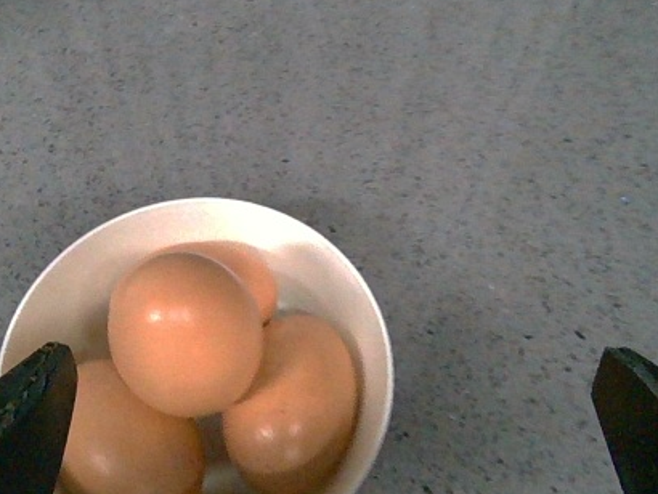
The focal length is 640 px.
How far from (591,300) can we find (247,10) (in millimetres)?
229

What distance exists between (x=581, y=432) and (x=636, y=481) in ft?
0.495

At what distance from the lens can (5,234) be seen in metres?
0.255

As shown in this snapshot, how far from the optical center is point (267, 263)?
22.0 cm

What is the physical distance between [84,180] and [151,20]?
0.373ft

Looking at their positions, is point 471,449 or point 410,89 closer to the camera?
point 471,449

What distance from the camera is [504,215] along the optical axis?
285 mm

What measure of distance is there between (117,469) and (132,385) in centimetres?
2.3

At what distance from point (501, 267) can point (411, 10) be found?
6.64 inches

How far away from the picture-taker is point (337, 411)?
190mm

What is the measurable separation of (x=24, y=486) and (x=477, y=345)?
192 millimetres

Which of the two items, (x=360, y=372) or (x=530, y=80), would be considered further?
(x=530, y=80)

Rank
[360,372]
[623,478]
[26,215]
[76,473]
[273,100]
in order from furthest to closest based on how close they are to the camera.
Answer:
[273,100] > [26,215] > [360,372] > [76,473] > [623,478]

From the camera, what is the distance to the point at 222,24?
13.32 inches

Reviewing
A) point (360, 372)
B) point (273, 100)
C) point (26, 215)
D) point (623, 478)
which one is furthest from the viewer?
point (273, 100)

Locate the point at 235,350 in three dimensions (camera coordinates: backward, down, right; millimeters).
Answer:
(-167, 27, -25)

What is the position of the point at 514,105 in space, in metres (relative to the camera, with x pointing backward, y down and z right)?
(-0.324, -0.071, 0.092)

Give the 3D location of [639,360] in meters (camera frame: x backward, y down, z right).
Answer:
(-0.098, 0.017, 0.045)

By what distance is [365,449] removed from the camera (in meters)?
0.182

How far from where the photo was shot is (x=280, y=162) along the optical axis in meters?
0.289

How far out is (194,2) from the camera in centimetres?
34.7

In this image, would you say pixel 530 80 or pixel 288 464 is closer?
pixel 288 464

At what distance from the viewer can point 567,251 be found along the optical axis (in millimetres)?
278
